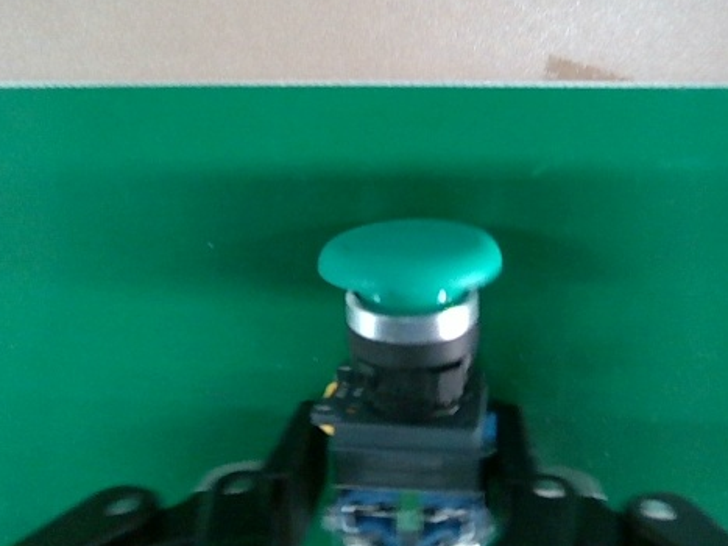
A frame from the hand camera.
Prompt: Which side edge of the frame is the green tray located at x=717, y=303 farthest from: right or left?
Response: Left.

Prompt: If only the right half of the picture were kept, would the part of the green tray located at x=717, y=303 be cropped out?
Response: No.

